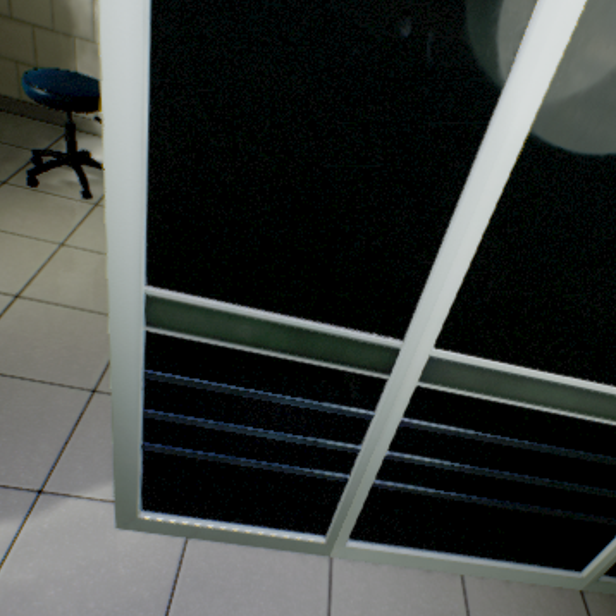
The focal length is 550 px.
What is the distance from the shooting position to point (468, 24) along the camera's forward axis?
3.23 ft

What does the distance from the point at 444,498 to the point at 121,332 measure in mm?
1079

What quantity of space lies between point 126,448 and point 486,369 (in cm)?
103

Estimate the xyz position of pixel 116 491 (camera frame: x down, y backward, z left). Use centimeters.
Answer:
(58, -173, 58)

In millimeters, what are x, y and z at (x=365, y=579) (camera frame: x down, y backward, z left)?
(958, -1823, -206)

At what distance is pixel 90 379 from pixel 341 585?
132 cm

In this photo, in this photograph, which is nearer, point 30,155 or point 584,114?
point 584,114

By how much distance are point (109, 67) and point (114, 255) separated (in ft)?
1.22

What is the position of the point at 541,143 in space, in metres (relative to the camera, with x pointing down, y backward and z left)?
(-0.32, -1.07, -0.46)

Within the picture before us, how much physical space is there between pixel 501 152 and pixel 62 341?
2.09m

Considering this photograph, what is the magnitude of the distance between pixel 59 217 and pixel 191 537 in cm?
218

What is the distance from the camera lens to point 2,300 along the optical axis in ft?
8.78

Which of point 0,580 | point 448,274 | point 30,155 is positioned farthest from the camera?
point 30,155

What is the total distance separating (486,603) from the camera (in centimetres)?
181

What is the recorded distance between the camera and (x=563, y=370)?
1.37 meters

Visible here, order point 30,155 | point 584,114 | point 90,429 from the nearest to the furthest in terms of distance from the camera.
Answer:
point 584,114
point 90,429
point 30,155

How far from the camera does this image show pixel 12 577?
1.66 metres

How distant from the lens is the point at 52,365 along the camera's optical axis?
7.87 feet

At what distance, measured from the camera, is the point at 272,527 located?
6.03 feet

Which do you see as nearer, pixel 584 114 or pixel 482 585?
pixel 584 114

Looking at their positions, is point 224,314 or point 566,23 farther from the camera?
point 224,314

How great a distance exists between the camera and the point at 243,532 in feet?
5.96

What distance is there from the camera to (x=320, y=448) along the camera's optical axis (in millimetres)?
1601
